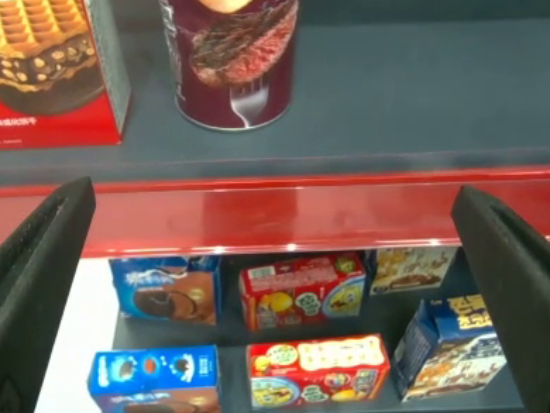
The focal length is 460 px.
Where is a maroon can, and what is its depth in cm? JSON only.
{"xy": [230, 42], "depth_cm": 19.5}
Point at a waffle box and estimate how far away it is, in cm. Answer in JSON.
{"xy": [11, 50], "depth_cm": 18.3}
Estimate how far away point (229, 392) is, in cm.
50.0
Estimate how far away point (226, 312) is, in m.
0.558
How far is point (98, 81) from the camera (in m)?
0.197
